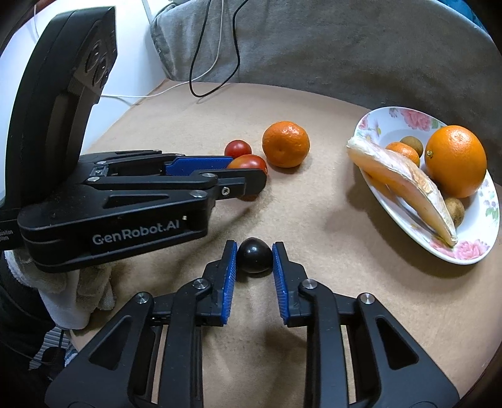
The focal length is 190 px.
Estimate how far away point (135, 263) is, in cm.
13.6
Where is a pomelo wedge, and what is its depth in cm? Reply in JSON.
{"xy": [404, 185], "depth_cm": 9.5}
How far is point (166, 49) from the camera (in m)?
0.305
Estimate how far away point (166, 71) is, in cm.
37.0
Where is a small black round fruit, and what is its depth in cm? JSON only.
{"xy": [254, 255], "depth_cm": 10.9}
